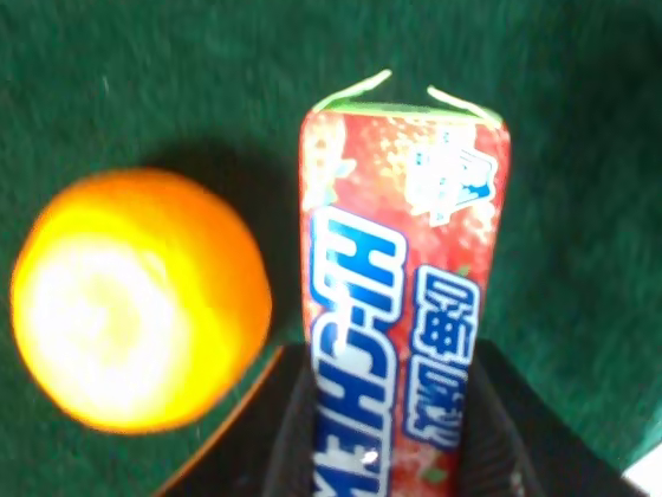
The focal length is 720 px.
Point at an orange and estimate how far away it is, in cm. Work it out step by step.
Position in the image: (136, 296)
Endpoints: (44, 207), (228, 391)
Size in the image = sqrt((228 - 44)^2 + (391 - 207)^2) = 260 px
Real size: about 7.3 cm
Distance from the camera = focal length * real size / size in the image = 720 * 7.3 / 260 = 20.2 cm
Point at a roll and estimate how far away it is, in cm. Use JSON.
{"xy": [402, 272], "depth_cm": 10.1}
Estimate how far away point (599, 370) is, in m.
0.241
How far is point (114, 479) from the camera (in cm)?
27.5
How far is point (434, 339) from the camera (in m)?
0.103
